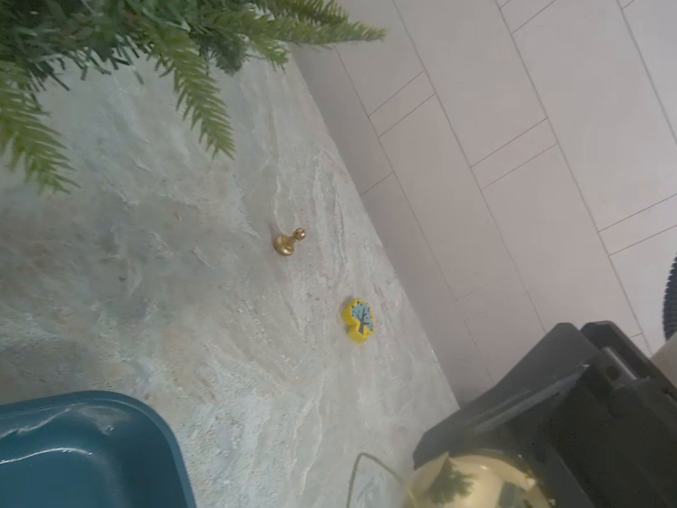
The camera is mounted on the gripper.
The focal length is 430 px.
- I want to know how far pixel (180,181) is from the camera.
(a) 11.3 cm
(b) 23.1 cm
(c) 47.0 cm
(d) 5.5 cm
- c
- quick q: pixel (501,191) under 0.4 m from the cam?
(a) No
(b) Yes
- a
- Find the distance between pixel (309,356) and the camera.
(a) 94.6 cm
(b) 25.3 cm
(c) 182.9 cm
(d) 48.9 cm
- d
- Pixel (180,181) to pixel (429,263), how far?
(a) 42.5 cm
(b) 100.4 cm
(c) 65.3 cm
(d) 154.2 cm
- a
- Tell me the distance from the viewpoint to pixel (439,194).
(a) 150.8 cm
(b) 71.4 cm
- b
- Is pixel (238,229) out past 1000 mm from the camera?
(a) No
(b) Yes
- a
